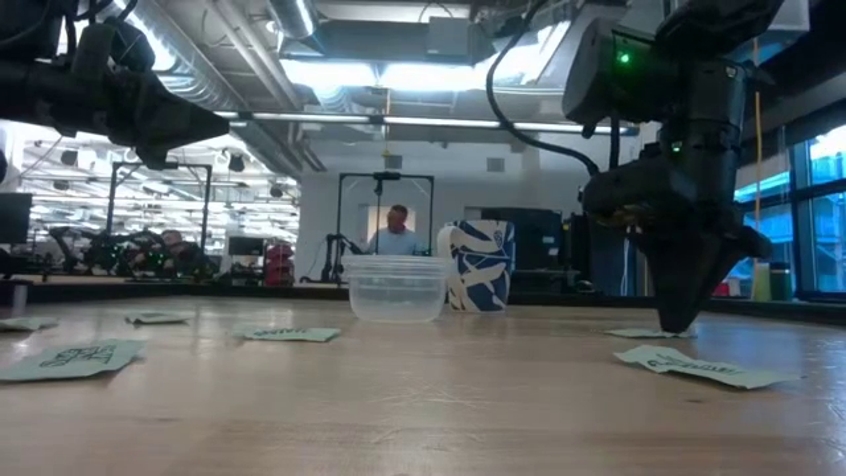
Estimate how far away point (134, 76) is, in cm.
38.7
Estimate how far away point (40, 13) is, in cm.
38.4
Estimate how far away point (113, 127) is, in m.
0.40
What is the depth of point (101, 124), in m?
0.39
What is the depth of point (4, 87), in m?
0.36
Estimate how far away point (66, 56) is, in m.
0.39
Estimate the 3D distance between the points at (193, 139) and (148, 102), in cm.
5.1
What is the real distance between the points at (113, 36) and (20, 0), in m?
0.12
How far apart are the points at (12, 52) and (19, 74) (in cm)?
5.5
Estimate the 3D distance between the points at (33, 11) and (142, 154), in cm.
14.5
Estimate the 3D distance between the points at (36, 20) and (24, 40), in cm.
2.1
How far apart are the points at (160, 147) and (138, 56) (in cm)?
9.3
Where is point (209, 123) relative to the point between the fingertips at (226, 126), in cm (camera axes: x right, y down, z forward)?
-1.0, 0.1, -1.5
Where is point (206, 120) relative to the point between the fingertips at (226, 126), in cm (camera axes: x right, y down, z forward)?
-1.2, -0.1, -1.6
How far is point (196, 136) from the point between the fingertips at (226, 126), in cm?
3.1
